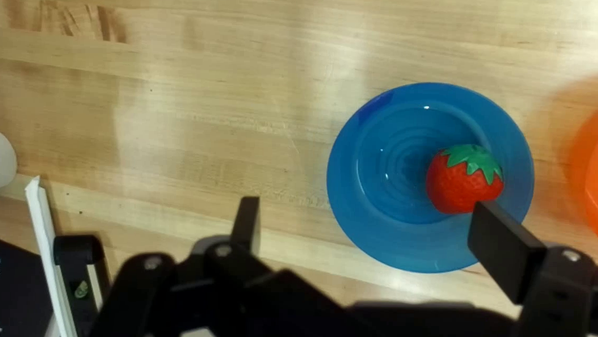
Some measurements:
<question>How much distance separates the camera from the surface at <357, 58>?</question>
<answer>around 27.2 centimetres</answer>
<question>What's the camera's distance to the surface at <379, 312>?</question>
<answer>around 9.2 centimetres</answer>
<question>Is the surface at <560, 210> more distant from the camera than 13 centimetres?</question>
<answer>yes</answer>
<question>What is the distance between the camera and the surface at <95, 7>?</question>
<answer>around 30.8 centimetres</answer>
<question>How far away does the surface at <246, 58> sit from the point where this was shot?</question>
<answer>around 28.9 centimetres</answer>
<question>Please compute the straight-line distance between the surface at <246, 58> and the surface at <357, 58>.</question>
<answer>around 8.2 centimetres</answer>
